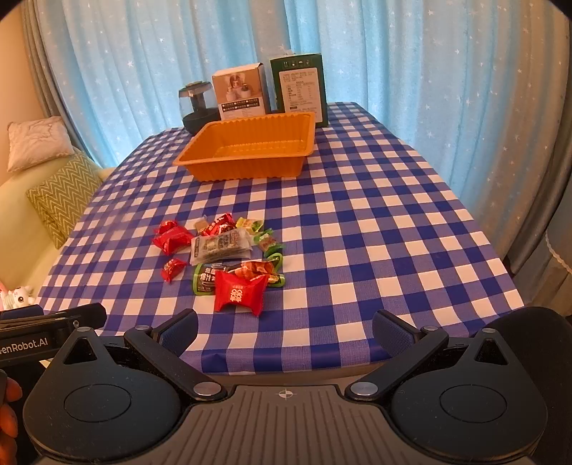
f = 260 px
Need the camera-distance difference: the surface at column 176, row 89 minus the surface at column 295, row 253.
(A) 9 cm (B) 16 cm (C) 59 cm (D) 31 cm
(C) 59 cm
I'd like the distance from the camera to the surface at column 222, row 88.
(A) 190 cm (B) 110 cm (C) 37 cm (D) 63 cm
(D) 63 cm
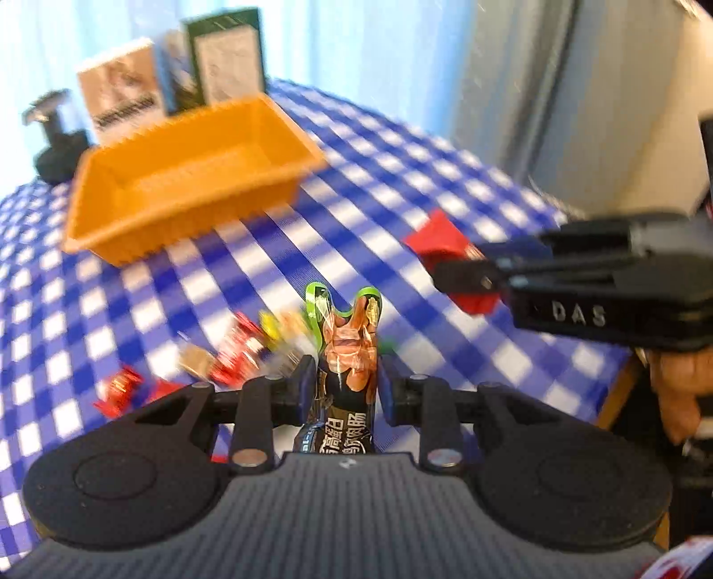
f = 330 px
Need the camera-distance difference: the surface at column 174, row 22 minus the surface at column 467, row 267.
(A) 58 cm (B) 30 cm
(B) 30 cm
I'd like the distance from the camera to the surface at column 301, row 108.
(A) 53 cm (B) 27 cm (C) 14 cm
(A) 53 cm
